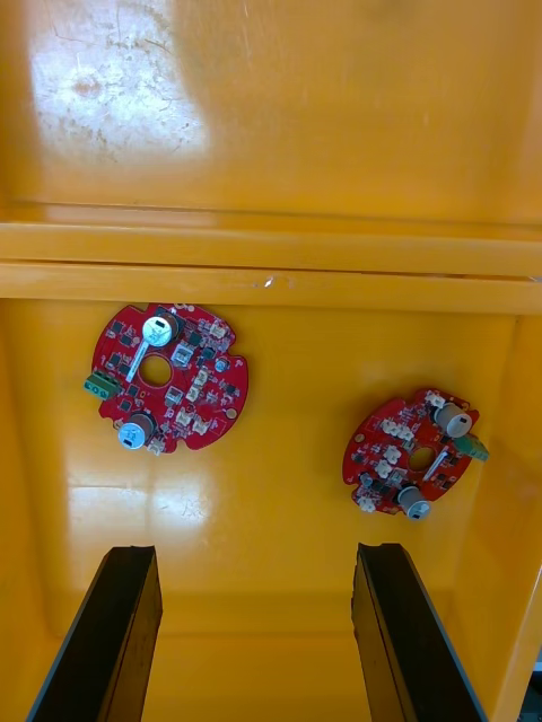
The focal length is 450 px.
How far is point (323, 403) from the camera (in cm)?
27.5
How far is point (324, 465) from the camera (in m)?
0.290
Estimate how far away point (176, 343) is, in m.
0.250
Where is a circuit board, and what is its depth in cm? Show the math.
Position in the image: (203, 392)
Endpoints: (102, 331), (237, 418)
Apparent size = √((237 - 102)² + (418 - 331)²) = 161 px
Actual size ≈ 9.2 cm
Distance = focal length · actual size / apparent size = 450 · 9.2 / 161 = 25.7 cm
